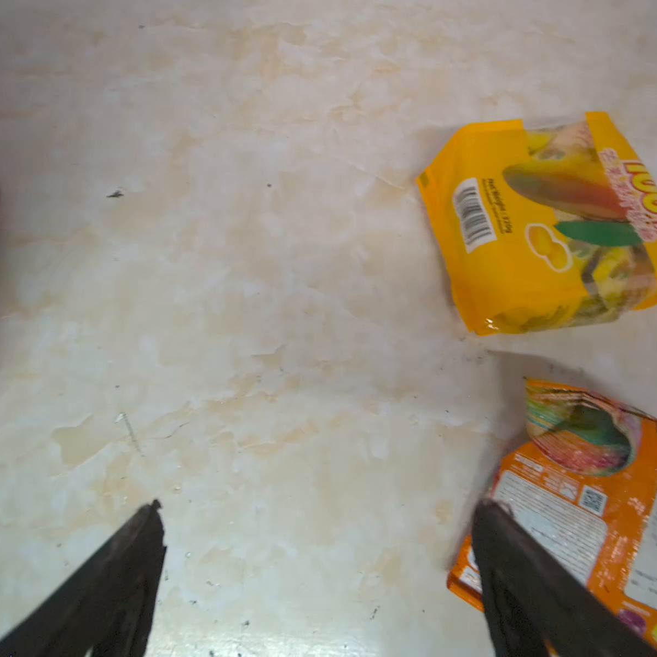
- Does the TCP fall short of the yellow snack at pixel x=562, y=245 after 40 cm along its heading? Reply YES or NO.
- NO.
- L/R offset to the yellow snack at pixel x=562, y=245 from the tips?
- Should be 16.5 cm to the right.
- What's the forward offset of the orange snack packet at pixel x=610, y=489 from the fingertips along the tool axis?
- 8.3 cm forward.
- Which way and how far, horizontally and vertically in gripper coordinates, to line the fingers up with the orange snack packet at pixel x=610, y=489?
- Move 17.2 cm to the right and 9.4 cm down.
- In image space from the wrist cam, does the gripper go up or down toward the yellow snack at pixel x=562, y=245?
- Shift up.
